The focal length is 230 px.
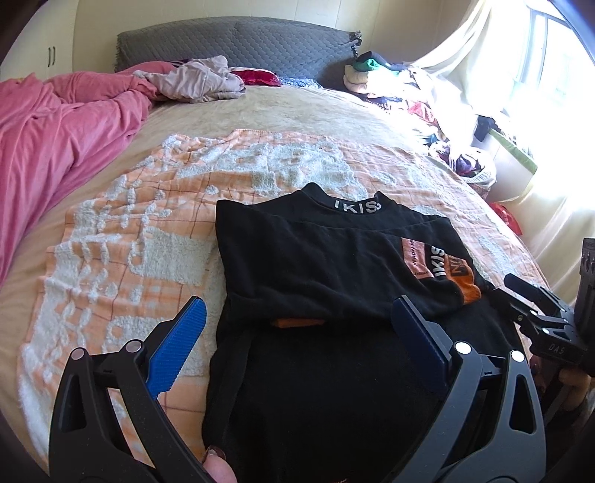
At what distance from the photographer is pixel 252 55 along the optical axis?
1408 mm

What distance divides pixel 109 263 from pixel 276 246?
0.214 meters

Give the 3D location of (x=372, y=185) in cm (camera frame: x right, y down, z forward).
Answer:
(15.7, -10.7, 44.7)

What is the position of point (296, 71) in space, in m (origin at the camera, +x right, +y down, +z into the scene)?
(0.000, -1.385, 1.554)

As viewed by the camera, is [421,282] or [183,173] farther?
[183,173]

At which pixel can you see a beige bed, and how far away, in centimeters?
(298, 112), 81.8 centimeters

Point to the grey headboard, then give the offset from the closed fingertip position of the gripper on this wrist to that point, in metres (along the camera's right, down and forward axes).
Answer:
(237, 44), offset (-0.476, -1.593, 1.190)

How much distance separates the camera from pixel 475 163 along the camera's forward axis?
1.190 metres

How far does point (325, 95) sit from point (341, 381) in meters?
1.539

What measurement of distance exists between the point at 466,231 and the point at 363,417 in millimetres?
423

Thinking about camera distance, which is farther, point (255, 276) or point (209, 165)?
point (209, 165)

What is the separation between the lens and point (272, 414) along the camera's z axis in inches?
5.12

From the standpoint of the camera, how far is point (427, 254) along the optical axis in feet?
0.962

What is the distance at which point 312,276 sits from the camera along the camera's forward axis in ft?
0.751

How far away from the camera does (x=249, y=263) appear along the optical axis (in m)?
0.229

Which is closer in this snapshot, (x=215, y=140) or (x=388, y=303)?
(x=388, y=303)

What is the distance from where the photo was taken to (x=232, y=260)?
23.1 centimetres

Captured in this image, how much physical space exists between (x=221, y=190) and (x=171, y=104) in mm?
830

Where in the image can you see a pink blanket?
(56, 141)

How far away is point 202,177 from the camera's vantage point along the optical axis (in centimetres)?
33.3
